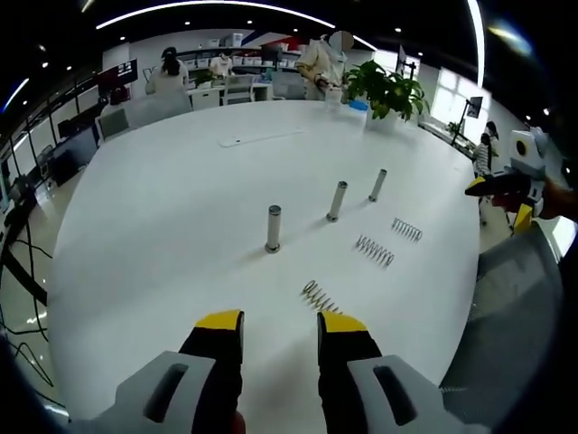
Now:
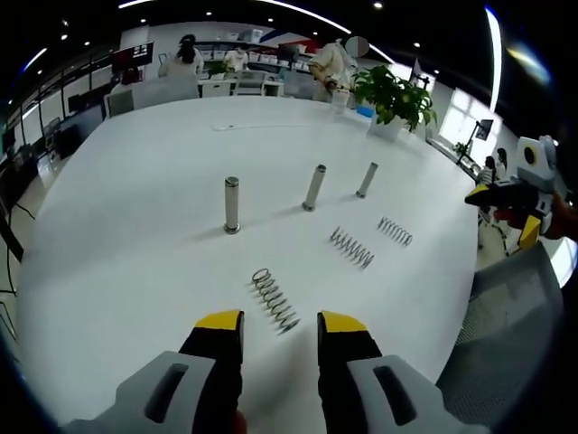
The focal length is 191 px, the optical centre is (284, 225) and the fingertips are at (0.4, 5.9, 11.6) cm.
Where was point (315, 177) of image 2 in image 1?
[337, 192]
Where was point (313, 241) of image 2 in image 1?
[342, 250]
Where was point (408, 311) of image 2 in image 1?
[425, 298]
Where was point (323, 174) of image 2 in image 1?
[345, 189]
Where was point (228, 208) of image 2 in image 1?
[270, 232]
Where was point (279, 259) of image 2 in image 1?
[319, 270]
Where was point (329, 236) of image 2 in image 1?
[355, 243]
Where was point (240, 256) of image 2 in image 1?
[286, 272]
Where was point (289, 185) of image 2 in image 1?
[308, 194]
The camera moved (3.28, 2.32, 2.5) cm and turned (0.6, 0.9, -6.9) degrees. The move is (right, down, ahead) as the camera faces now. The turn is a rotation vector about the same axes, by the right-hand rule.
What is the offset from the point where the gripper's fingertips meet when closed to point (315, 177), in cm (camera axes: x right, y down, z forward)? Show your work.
Same point in image 1: (337, 192)
Lens distortion: small
With the camera's turn undone = (337, 192) rotated by (-0.6, -0.9, 6.9) degrees = (337, 201)
Disparity in y = 201 - 177 = 24 px
Pixels from centre = 201 - 225 = -24 px
Depth = (focal length * move down - pixels from centre * move ahead) / disparity = (191 * 2.32 - (-24) * 2.5) / 24 = (443.12 - (-60)) / 24 = 503.12 / 24 = 21.0 cm
Right of the camera ~ 3.5 cm
Down from the camera ~ -5.4 cm
From the fingertips = (right, down, depth) - fingertips = (3.5, -5.4, 21.0) - (0.4, 5.9, 11.6) = (3.1, -11.3, 9.4) cm
Between the fingers? no
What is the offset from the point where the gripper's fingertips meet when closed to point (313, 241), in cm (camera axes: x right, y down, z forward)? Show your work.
Same point in image 1: (342, 250)
Lens distortion: too large to triangulate
Estimated depth ~ 19.8 cm
Right of the camera = (x - centre x) * depth / focal length = (313 - 284) * 19.8 / 191 = 3.0 cm
Down from the camera = (y - centre y) * depth / focal length = (241 - 225) * 19.8 / 191 = 1.7 cm
From the fingertips = (right, down, depth) - fingertips = (3.0, 1.7, 19.8) - (0.4, 5.9, 11.6) = (2.6, -4.2, 8.2) cm
Between the fingers? no
